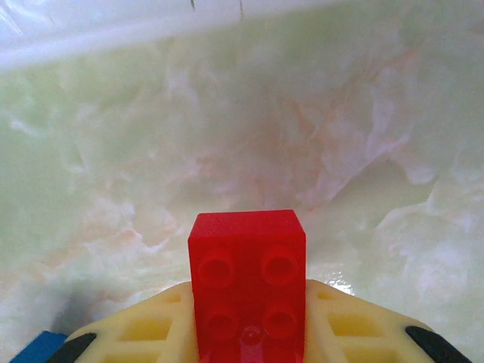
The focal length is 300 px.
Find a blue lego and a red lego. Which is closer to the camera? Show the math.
Blue lego: at (48, 343), depth ≈ 14.3 cm
Red lego: at (247, 255), depth ≈ 7.6 cm
Comparison: 7.6 < 14.3
Closer: red lego
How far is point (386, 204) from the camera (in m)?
0.14
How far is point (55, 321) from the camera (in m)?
0.15
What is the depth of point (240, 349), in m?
0.08
